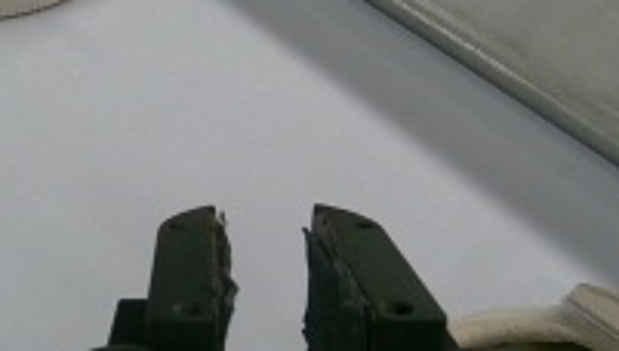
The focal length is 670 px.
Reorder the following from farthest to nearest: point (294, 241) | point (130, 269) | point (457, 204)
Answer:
1. point (457, 204)
2. point (294, 241)
3. point (130, 269)

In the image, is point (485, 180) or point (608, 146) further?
point (608, 146)

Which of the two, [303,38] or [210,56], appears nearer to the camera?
[210,56]

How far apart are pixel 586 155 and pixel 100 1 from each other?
20.0 cm

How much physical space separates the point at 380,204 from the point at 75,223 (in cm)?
10.0

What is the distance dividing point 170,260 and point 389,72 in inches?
8.17

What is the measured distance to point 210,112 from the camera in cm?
23.9

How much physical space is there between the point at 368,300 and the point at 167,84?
0.591ft

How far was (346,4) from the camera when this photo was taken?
0.309 m

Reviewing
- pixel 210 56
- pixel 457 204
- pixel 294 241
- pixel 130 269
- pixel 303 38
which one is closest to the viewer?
pixel 130 269

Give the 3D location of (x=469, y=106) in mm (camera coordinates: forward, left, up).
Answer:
(279, -62, 27)

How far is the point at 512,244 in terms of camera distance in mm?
232

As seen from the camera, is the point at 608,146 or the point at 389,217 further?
the point at 608,146

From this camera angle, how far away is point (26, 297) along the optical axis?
17.1 centimetres

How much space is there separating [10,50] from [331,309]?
19.4 centimetres

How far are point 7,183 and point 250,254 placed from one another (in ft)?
0.255

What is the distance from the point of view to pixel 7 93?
219 mm

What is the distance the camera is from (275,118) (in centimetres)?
24.5

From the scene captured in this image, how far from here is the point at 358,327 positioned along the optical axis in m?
0.079

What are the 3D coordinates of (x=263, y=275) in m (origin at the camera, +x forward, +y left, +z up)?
(0.197, 0.014, -0.030)

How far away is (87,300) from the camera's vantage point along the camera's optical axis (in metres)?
0.175

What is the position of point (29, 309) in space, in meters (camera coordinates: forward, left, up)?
(0.168, 0.075, -0.036)

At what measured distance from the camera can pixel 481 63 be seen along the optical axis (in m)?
0.293
